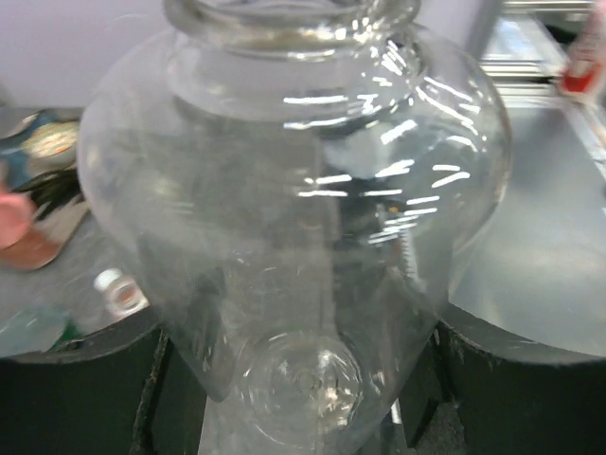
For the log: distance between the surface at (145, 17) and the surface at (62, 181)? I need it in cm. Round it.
34 cm.

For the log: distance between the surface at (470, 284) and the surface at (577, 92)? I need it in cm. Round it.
56 cm.

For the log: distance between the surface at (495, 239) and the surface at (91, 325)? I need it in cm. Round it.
61 cm.

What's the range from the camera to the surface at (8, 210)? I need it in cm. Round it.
53 cm.

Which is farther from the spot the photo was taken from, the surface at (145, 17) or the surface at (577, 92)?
The surface at (577, 92).

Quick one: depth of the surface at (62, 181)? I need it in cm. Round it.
65 cm.

